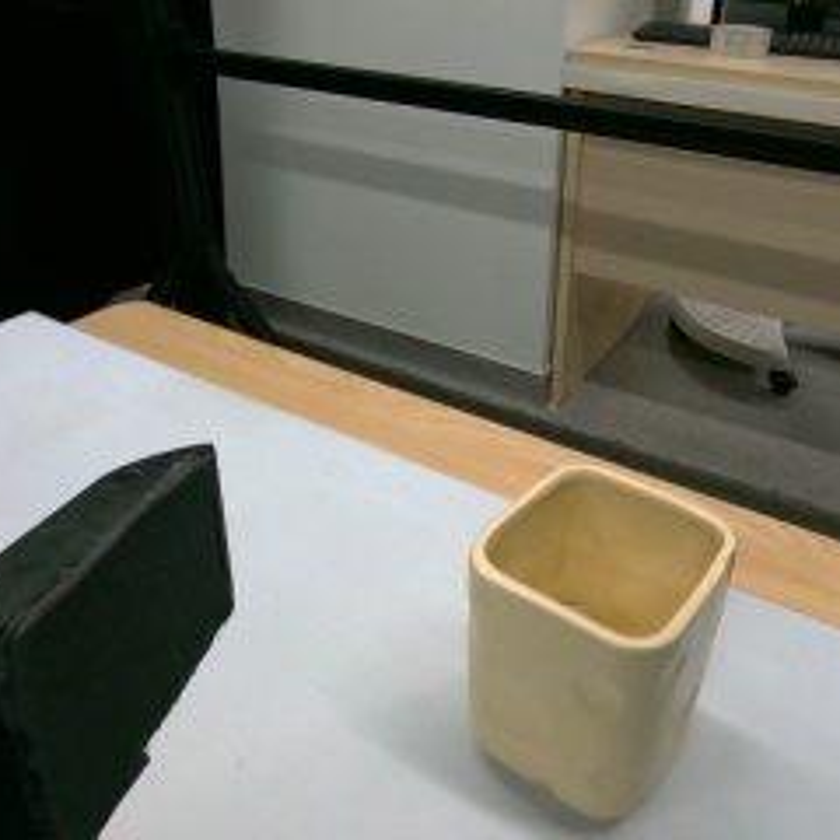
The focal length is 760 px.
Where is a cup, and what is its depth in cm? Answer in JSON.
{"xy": [600, 656], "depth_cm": 24.7}
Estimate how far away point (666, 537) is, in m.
0.311
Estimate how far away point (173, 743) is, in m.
0.324
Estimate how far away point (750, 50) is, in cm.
132.2
